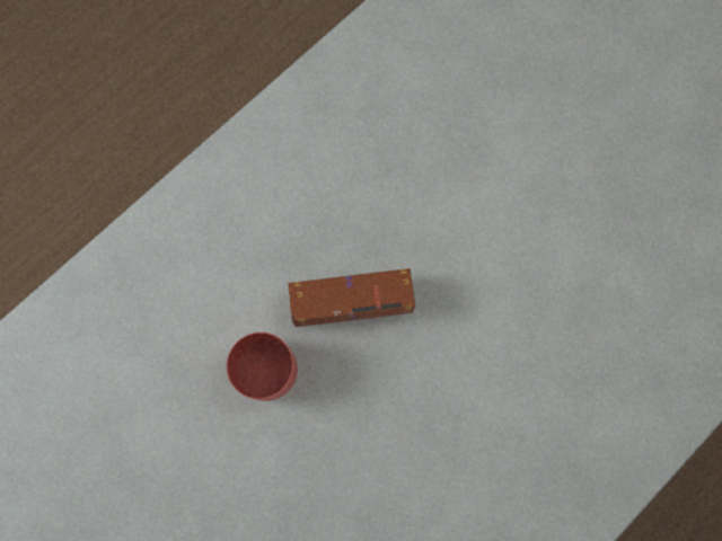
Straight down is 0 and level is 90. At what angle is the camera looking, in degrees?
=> 13°
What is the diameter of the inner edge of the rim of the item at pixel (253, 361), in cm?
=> 6.0 cm
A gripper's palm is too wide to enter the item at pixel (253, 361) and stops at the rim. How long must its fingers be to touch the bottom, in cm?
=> 4.9 cm
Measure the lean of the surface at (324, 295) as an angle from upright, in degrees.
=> 90°
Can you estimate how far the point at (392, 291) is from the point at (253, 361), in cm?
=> 15.5 cm
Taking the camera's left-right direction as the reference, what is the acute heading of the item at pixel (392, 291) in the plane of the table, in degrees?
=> 7°
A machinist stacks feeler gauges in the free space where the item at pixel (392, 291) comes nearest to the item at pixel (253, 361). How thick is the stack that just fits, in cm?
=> 2.0 cm
